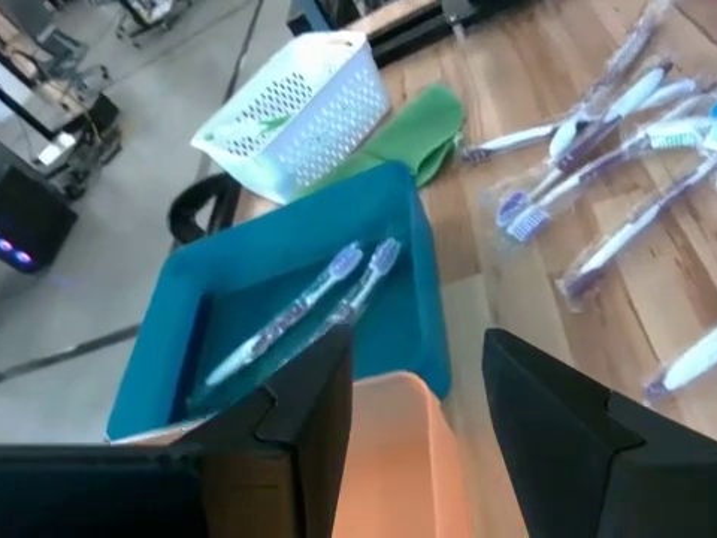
Which is further into the scene, the spot at pixel (94,275) or the spot at pixel (190,363)?
=> spot at pixel (94,275)
I wonder if the spot at pixel (532,316) is further away from the camera than the spot at pixel (708,57).
=> no
I want the depth gap: how far behind the spot at pixel (459,317) is the spot at pixel (30,362)? [millimeters] Number only.
=> 2309
What's the length of the vector from the spot at pixel (459,317) to the spot at pixel (30,362)? [millimeters] Number only.
=> 2996
the depth at the spot at pixel (300,236)? [millimeters] Number only.
=> 445
